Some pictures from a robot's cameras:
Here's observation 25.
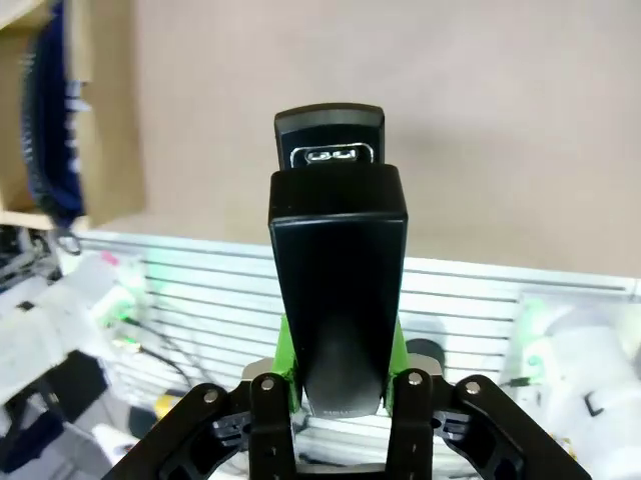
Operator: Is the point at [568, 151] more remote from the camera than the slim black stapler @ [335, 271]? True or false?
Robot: True
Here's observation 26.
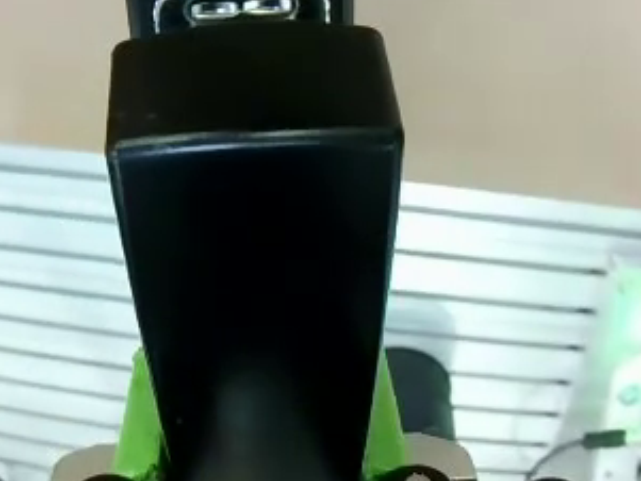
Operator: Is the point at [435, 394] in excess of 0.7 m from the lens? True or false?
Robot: False
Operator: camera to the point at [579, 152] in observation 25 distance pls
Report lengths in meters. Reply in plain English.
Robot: It's roughly 0.231 m from the lens.
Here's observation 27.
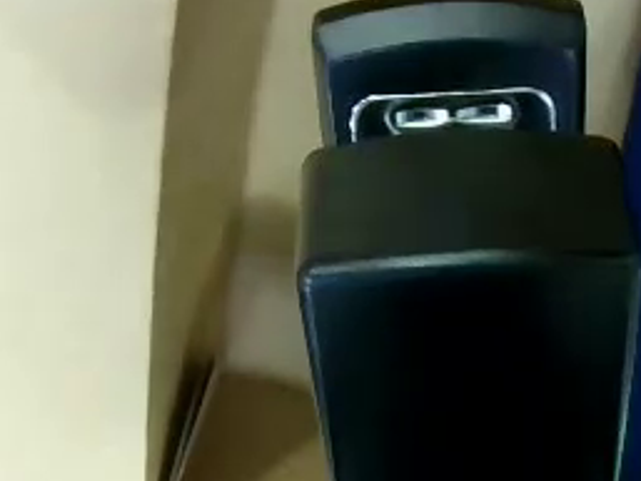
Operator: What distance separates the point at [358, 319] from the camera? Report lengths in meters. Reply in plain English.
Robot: The point at [358, 319] sits about 0.087 m away.
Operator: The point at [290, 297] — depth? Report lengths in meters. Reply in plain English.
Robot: That's 0.281 m.
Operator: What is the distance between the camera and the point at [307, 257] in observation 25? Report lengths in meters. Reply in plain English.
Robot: It's about 0.088 m away.
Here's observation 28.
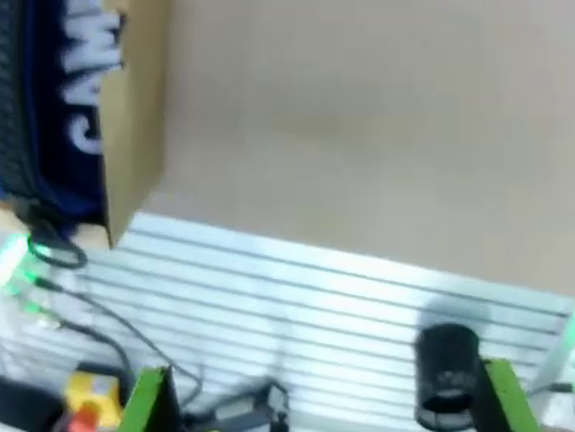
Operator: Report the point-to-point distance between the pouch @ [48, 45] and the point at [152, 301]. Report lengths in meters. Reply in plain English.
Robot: Roughly 0.455 m in a straight line.
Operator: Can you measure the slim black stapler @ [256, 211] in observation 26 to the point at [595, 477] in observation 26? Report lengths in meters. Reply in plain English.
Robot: Roughly 0.538 m in a straight line.
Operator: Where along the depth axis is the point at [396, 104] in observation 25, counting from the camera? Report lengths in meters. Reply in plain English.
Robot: That's 0.258 m.
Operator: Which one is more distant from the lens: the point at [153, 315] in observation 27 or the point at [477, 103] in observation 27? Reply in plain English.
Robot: Probably the point at [153, 315] in observation 27.
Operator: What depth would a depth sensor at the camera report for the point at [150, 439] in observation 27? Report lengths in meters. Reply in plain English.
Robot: Depth: 0.208 m.
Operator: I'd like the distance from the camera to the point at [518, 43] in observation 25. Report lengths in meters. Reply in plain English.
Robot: 0.215 m or so.
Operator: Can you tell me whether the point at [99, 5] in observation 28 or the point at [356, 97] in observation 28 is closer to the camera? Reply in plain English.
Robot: The point at [99, 5] in observation 28 is nearer.
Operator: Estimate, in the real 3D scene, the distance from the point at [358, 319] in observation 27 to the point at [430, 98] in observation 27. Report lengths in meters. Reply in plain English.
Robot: Looks like 0.035 m.
